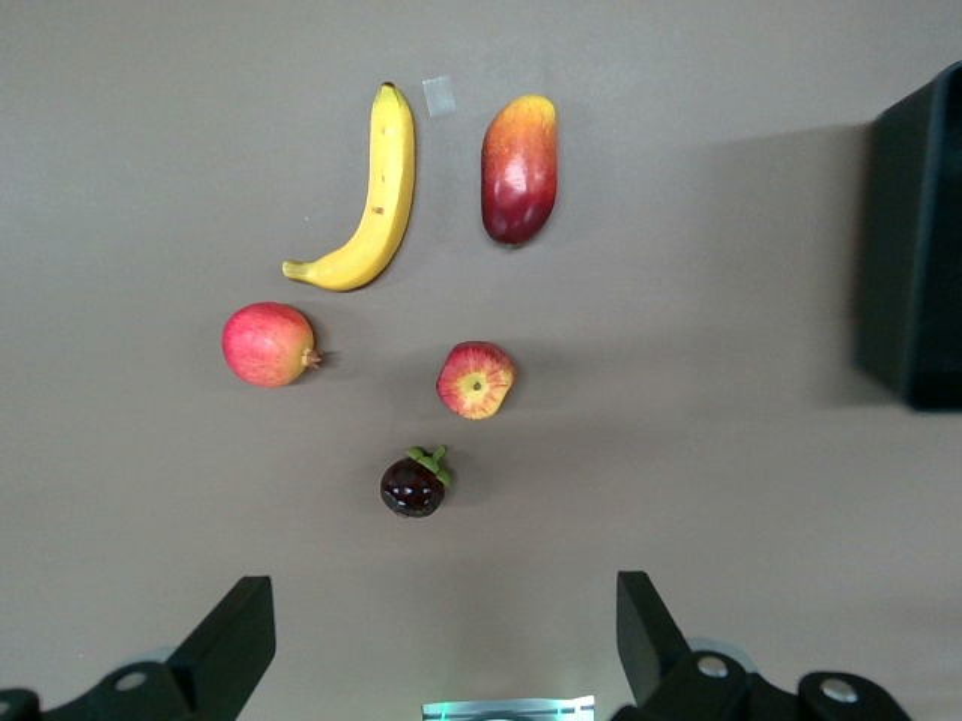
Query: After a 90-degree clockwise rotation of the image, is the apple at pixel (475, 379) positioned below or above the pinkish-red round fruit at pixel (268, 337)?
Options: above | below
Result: below
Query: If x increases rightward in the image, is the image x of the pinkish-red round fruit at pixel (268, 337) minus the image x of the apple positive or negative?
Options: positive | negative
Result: negative
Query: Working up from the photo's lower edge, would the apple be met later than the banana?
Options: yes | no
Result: no
